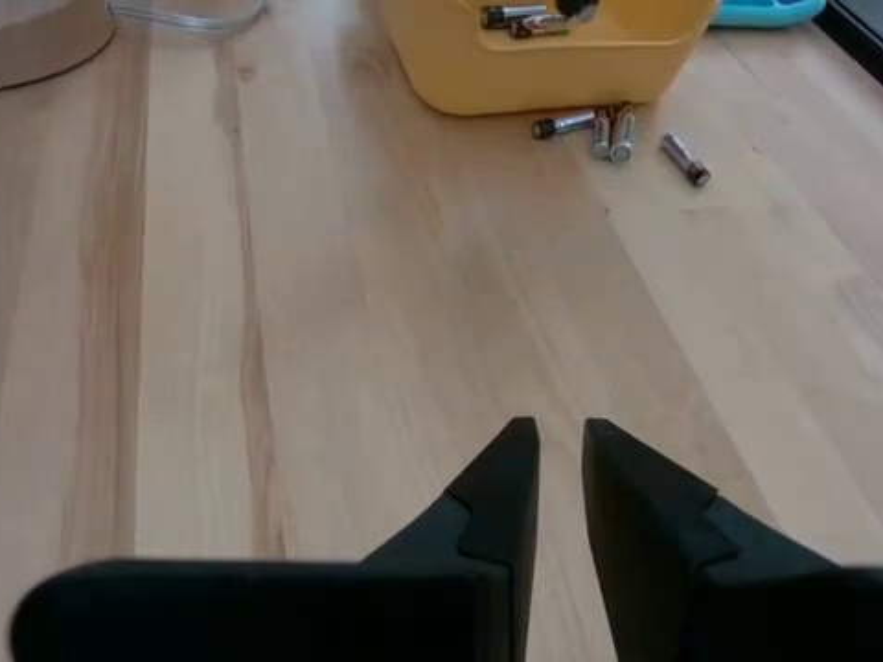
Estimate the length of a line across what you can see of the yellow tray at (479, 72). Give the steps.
True span ≈ 16.7 cm
Edges: (401, 57), (685, 57)
Apparent span = 685 − 401 = 284 px
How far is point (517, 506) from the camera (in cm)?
7.1
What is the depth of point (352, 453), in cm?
22.0
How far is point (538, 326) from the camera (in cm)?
26.8
